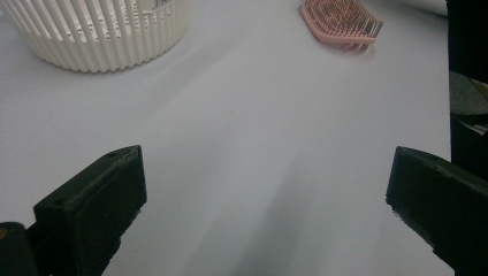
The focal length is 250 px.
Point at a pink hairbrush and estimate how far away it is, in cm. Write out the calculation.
Pixel: (340, 20)
Opposite edges: (306, 23), (382, 23)
Apparent span = 382 - 306 = 76 px
Physical span ≈ 9.5 cm
Distance = focal length · physical span / apparent span = 250 · 9.5 / 76 = 31.2 cm
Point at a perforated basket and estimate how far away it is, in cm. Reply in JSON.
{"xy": [96, 36], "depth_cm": 18.1}
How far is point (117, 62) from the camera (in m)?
0.203
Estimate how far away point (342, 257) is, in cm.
14.4
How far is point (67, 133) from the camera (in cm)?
16.9
